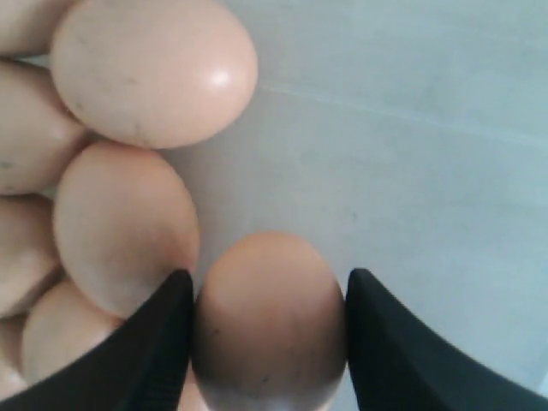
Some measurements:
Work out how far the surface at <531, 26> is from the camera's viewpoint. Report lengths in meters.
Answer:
About 0.117 meters.
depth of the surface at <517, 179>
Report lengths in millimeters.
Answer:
About 131 millimeters.
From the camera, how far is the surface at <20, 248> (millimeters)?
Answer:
About 146 millimeters.
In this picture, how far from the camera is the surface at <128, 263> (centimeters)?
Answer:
About 12.6 centimeters.
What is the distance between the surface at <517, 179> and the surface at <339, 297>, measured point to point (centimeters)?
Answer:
About 6.9 centimeters.
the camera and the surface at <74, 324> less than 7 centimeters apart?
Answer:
No.
